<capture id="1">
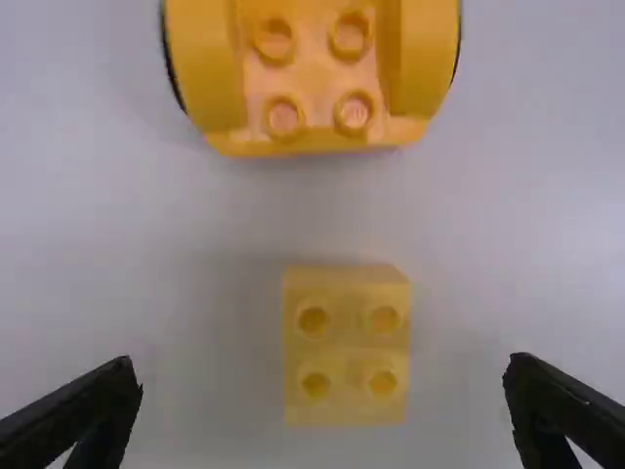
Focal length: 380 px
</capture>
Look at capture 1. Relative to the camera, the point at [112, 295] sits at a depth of 11 cm.
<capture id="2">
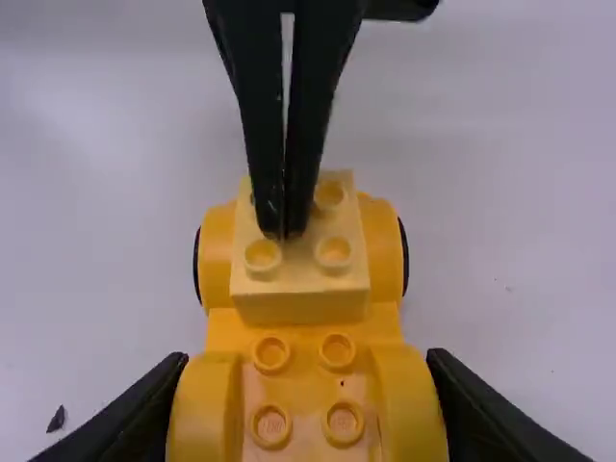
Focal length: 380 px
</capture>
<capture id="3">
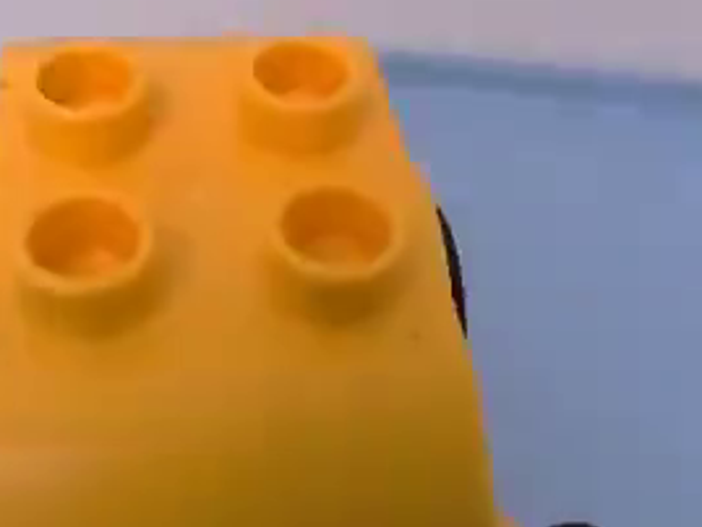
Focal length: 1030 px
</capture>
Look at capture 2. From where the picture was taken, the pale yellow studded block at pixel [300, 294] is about 9 cm away.
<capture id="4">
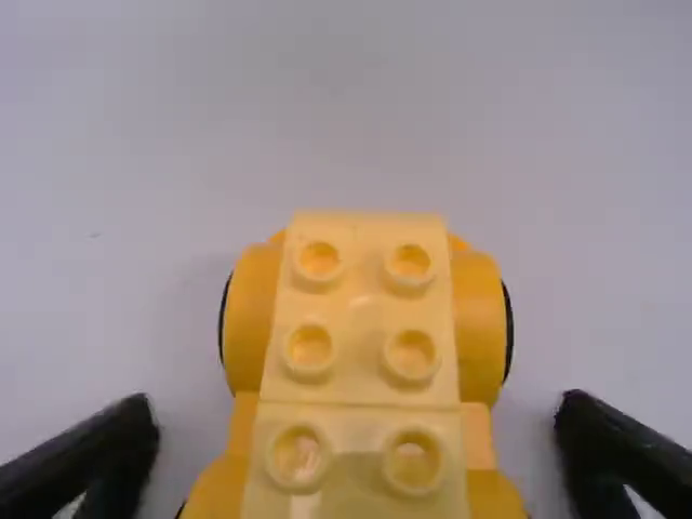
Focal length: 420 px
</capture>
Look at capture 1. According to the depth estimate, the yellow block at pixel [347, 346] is 9 cm from the camera.
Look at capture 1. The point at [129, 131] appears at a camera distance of 10 cm.
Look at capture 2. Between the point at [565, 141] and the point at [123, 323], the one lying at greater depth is the point at [565, 141].
